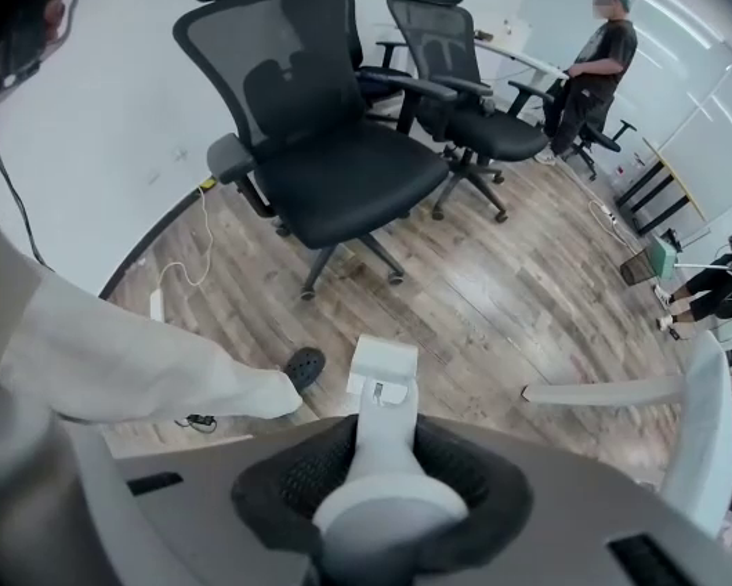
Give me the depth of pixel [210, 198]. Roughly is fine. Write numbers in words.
one hundred twenty-one centimetres

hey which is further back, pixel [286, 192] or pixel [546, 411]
pixel [546, 411]

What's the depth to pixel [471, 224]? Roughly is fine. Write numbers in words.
one hundred two centimetres

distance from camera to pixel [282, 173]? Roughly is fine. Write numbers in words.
fifty-nine centimetres

